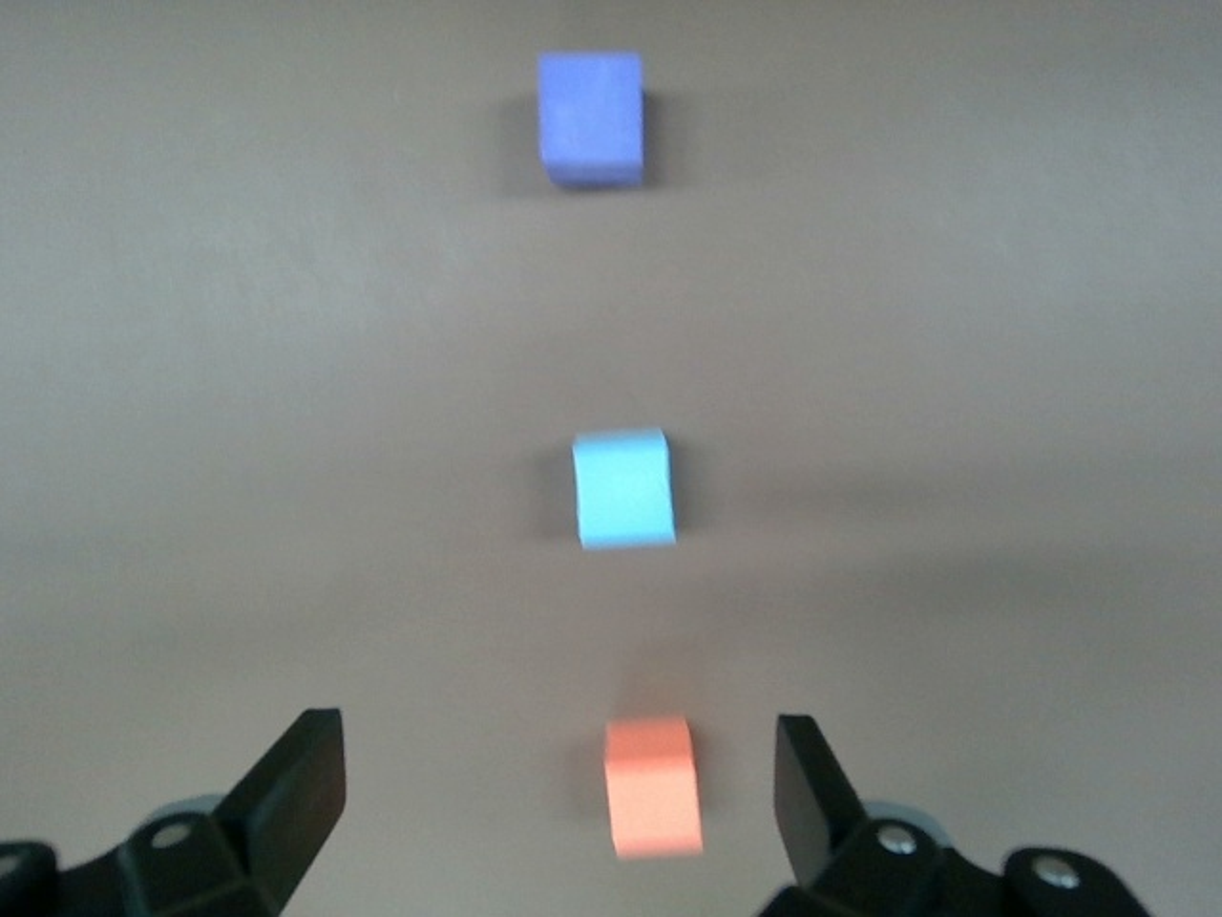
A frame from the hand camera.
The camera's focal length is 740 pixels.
Before the grasp: does the orange block at <652, 763> fit within a 10 cm grip aperture? True or false? true
